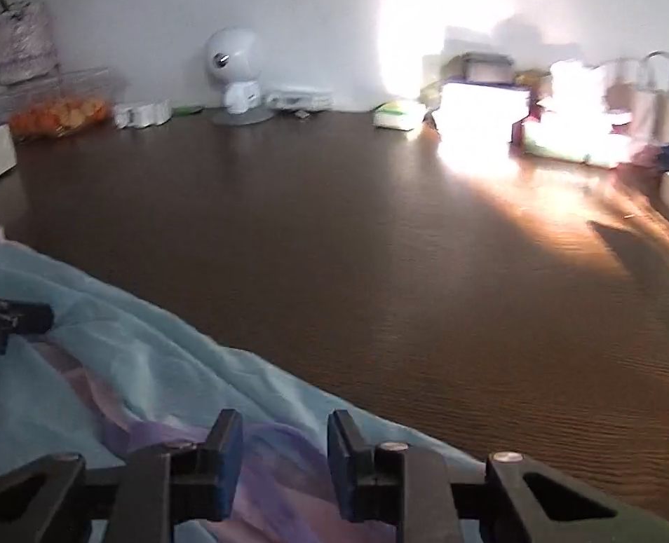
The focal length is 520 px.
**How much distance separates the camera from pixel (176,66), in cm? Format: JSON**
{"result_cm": 77.5}

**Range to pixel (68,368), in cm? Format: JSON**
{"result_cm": 23.1}

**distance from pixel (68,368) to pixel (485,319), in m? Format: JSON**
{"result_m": 0.222}

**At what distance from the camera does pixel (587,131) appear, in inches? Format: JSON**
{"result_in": 19.3}

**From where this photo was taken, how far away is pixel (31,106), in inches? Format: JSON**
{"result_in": 28.4}

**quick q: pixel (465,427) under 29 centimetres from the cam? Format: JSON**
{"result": true}

